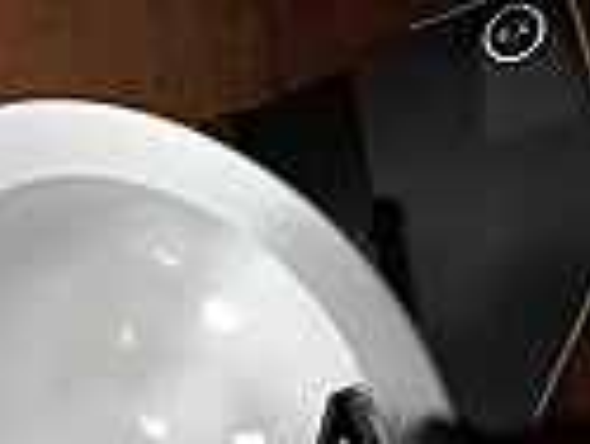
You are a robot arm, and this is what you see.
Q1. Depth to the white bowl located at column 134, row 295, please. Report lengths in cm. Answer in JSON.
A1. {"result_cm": 16.8}

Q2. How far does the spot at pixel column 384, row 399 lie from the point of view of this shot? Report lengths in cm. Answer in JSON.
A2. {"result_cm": 10.7}

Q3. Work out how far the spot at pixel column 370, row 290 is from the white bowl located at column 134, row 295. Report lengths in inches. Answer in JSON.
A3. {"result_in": 4.0}

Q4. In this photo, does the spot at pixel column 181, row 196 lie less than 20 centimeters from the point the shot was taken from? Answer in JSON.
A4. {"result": true}

